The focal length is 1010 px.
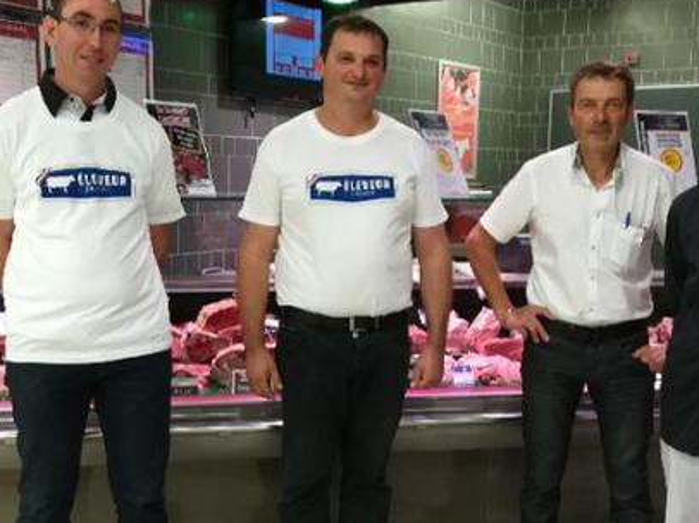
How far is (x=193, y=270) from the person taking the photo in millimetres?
3817

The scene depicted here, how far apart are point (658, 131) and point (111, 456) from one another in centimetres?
272

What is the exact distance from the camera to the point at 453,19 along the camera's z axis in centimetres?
847

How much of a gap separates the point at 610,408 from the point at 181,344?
1494 millimetres

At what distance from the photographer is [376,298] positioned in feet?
9.44

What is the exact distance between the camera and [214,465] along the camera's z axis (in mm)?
3460

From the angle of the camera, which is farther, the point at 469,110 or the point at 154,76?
the point at 469,110

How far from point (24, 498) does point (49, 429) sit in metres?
0.22

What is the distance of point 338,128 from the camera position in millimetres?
2924

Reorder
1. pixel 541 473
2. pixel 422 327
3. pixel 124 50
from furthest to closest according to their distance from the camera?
1. pixel 124 50
2. pixel 422 327
3. pixel 541 473

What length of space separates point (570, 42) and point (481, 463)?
661 cm

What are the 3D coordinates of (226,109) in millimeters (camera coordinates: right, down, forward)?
(-774, -952, 6405)

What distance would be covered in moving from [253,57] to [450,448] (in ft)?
12.0

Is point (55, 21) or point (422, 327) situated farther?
point (422, 327)

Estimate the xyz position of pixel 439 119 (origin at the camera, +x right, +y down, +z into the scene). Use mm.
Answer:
(367, -575, 4160)

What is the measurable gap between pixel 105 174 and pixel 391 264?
83cm

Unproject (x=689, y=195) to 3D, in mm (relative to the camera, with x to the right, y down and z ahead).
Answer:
(924, -178, 2772)

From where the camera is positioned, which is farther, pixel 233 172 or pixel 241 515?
pixel 233 172

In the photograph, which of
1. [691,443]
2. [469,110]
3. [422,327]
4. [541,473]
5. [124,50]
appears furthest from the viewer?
[469,110]

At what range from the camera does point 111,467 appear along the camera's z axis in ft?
9.23

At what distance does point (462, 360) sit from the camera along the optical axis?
148 inches

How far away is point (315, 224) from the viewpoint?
2865mm

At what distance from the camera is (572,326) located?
3039 millimetres
